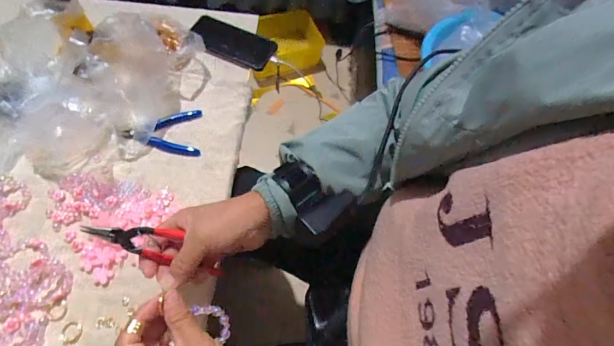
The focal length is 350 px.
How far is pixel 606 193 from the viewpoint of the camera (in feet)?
0.53

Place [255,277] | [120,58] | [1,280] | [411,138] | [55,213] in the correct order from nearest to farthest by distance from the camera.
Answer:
[411,138]
[1,280]
[55,213]
[120,58]
[255,277]

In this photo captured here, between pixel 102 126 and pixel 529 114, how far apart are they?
1.668 feet

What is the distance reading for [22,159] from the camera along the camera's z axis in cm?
45.2

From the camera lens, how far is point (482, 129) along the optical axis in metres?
0.24

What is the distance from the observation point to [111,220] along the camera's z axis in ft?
1.44

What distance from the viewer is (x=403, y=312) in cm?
27.2

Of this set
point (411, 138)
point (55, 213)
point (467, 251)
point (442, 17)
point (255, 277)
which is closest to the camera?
point (467, 251)

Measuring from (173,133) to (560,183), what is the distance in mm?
471

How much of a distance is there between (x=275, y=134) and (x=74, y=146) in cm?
73.8

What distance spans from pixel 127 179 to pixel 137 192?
25 mm

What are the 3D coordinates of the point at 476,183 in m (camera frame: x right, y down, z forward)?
(0.106, 0.006, 0.235)

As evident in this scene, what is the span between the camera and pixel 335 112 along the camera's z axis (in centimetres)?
122.7

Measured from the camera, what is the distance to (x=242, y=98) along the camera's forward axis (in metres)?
0.57

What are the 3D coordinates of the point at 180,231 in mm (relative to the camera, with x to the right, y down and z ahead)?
(-126, 57, 335)

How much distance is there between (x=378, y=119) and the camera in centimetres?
39.4

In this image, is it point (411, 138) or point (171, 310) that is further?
point (171, 310)

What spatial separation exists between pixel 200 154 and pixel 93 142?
0.16 meters

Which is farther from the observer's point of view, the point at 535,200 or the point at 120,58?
the point at 120,58

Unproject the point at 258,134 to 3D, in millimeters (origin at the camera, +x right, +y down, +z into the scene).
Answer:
(-166, -128, 1131)

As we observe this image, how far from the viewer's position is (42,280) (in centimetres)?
39.7

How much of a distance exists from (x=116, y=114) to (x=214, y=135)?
0.478ft
